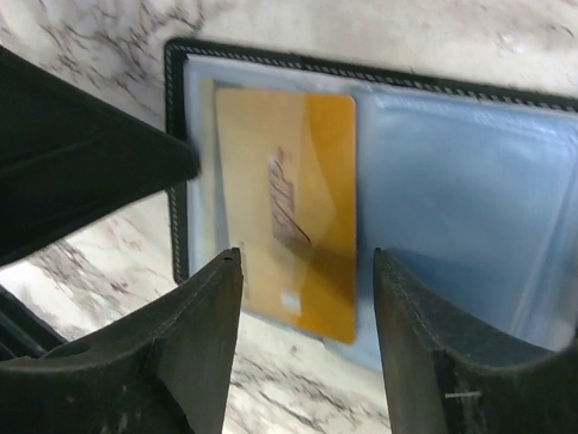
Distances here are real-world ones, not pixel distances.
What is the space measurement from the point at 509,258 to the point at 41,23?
21.4 centimetres

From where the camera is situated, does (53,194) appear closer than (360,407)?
Yes

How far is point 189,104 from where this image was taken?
17.3cm

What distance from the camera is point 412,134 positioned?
0.13 m

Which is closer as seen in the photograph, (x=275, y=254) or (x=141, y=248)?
(x=275, y=254)

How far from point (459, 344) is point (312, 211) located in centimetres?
8.9

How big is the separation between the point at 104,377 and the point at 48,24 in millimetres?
199

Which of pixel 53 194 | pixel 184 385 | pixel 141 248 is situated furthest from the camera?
pixel 141 248

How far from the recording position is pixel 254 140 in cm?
16.0

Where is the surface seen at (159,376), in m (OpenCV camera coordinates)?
(-0.021, 0.025, 0.078)

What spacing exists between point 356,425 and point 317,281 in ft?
0.23

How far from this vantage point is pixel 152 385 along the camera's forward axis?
7.5 centimetres

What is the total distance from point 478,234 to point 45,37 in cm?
20.1

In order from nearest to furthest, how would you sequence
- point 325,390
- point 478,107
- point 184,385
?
point 184,385 → point 478,107 → point 325,390

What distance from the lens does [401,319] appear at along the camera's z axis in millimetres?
90

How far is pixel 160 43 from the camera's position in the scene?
0.582 ft

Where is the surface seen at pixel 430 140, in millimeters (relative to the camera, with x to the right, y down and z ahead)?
(41, -22, 131)

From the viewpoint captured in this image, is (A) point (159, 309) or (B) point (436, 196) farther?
(B) point (436, 196)

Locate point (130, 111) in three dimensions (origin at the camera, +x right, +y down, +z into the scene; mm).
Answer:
(-66, -44, 200)

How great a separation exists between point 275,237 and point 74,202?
0.07m

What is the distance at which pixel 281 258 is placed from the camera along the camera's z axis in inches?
6.75

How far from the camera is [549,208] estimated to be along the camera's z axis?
11.9 cm

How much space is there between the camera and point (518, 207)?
123mm
